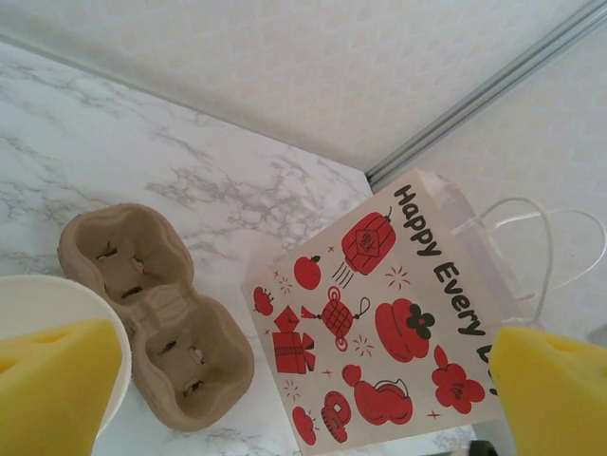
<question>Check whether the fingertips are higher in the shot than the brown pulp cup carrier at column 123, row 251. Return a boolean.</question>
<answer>false</answer>
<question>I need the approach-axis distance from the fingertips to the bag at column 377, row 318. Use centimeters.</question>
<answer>approximately 19.4 centimeters</answer>
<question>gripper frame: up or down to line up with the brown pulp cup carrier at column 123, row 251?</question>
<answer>down</answer>
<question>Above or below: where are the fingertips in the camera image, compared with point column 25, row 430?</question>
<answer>above</answer>
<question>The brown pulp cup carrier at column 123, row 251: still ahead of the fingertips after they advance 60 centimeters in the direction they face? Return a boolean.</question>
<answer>false</answer>
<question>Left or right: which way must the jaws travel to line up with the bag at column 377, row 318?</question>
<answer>right</answer>
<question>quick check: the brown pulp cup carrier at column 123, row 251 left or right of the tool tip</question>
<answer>left</answer>
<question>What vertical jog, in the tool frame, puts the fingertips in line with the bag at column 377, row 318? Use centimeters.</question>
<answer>down 17.4 centimeters</answer>
